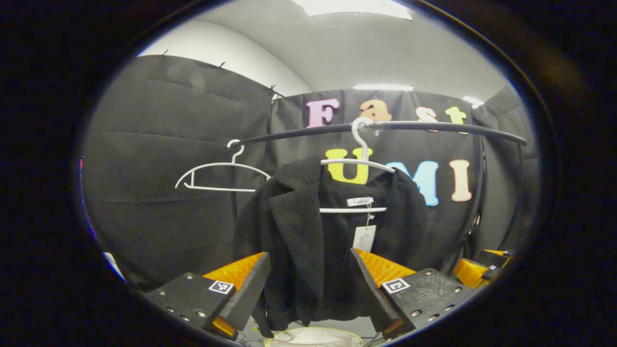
**Question:** Relative to the camera, is the spot at x=225, y=202 nearer than the black jacket at x=313, y=241? Answer yes or no.
**Answer:** No.

**Question:** does the spot at x=243, y=80 exceed 610 mm in distance from the camera
Answer yes or no.
**Answer:** Yes.

**Question:** is the camera less than 730 mm away from the spot at x=292, y=108
Answer yes or no.
**Answer:** No.

**Question:** What's the distance to the spot at x=243, y=96 from the camera position (mm)? No need to be exact.
**Answer:** 1117

**Question:** Is the spot at x=320, y=114 in excess of 1600 mm from the lens? Answer yes or no.
**Answer:** No.

**Question:** For the spot at x=405, y=248 and the spot at x=287, y=215, which is farther from the camera?
**Answer:** spot at x=405, y=248

